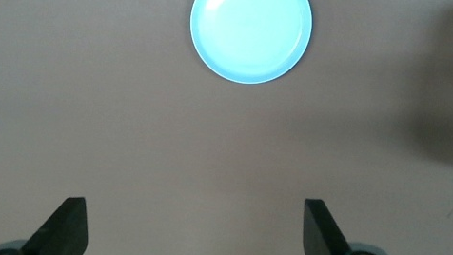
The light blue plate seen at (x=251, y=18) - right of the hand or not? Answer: yes
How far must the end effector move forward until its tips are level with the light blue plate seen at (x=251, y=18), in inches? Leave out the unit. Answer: 16.6
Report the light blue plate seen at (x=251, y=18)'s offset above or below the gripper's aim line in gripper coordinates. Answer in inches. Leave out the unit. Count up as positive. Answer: 4.8
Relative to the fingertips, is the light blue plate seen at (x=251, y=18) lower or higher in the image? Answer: higher
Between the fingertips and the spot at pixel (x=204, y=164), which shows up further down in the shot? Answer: the fingertips
